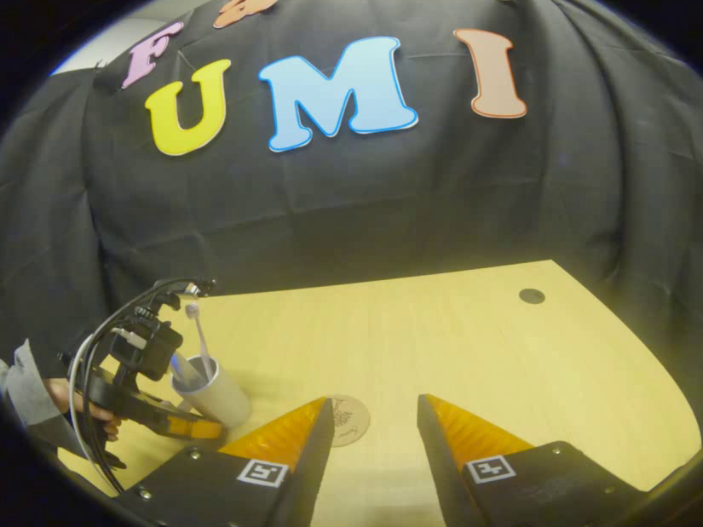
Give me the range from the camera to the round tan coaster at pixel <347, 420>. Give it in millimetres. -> around 265mm
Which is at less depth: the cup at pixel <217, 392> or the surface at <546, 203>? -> the cup at pixel <217, 392>
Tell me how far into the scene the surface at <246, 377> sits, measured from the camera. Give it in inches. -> around 14.0in
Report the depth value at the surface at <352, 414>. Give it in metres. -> around 0.273m
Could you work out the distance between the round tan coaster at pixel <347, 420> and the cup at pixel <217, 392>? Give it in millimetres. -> around 153mm
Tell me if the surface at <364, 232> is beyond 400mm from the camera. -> yes
